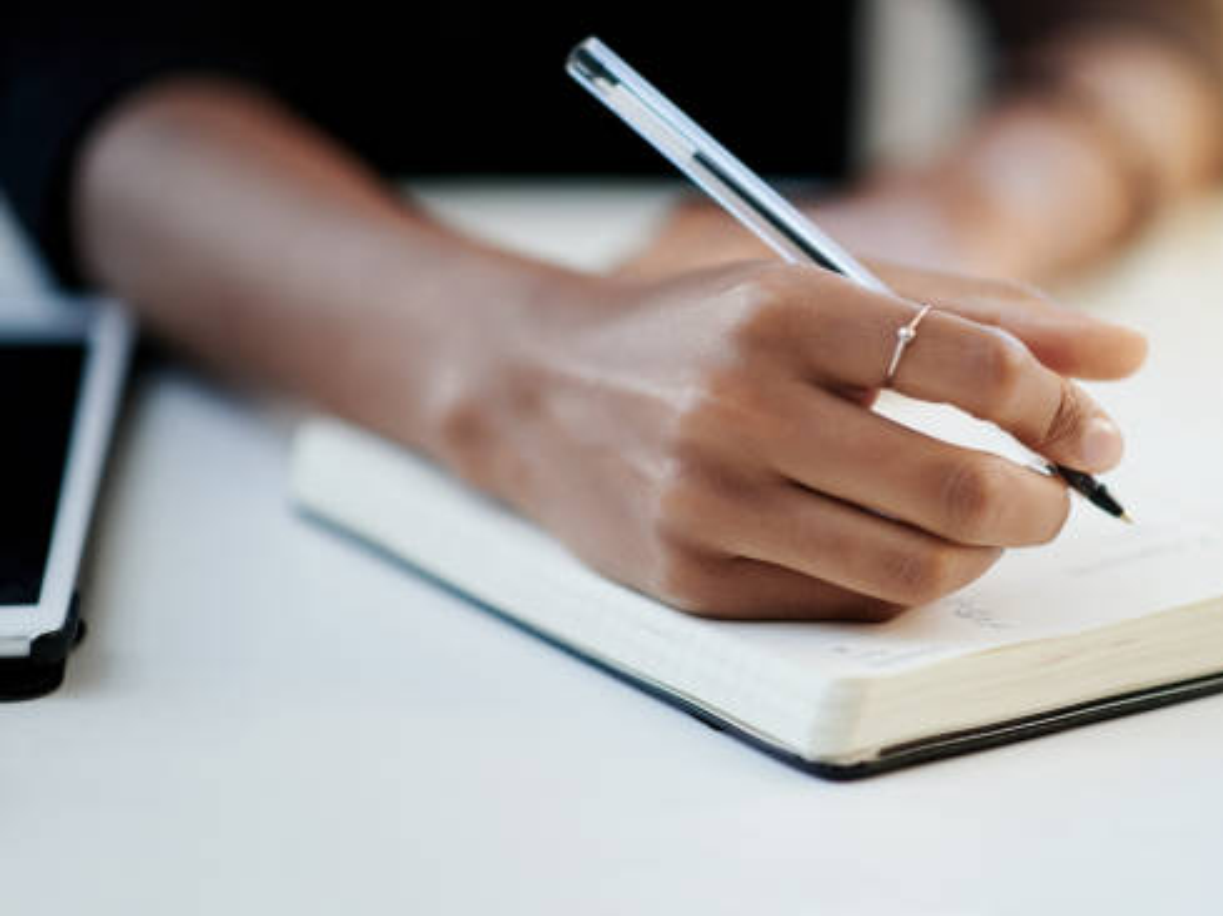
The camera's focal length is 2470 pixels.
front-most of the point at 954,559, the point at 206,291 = The point at 954,559
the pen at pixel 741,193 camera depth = 45.5 cm
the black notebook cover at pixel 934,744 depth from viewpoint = 43.3 cm
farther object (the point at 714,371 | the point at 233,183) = The point at 233,183
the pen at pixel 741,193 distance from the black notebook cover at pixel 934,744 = 10.6 cm
